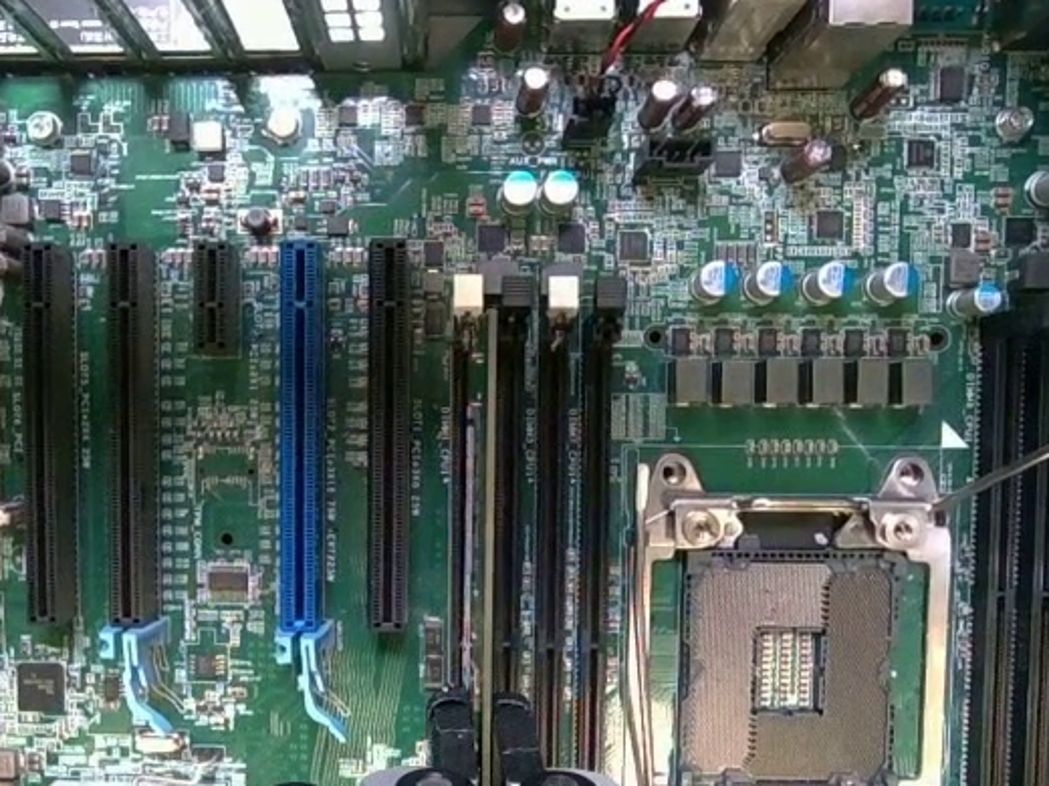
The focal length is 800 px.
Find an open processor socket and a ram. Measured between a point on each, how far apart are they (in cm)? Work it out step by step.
Open processor socket: at (803, 666), depth: about 18.8 cm
Ram: at (485, 496), depth: about 18.8 cm
Difference in the image plane: about 8.6 cm
Depth difference = 18.8 - 18.8 = 0.0 cm
Total distance = sqrt(difference in the image plane^2 + depth difference^2) = sqrt(8.6^2 + 0.0^2) = 8.6 cm
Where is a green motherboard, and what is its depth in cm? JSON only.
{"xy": [239, 518], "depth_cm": 19.3}
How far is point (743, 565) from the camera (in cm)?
18.7
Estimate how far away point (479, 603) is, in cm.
18.9
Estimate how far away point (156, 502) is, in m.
0.19
